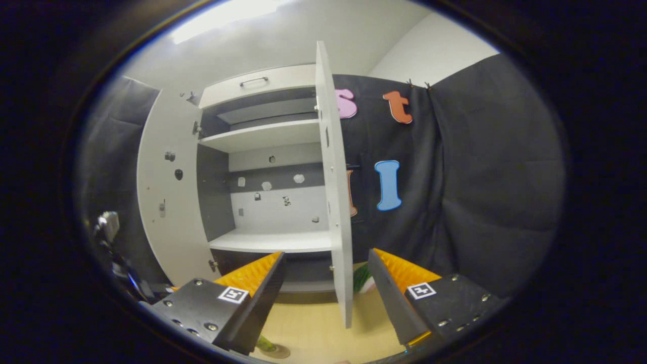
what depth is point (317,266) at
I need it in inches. It's about 27.5 in away.
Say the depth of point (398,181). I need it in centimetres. It's roughly 93.1 cm from the lens.
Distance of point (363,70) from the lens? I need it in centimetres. Roughly 165.1 cm.
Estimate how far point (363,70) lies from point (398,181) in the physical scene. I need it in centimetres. Straight line: 193.5 cm.
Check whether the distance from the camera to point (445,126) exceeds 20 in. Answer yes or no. Yes.
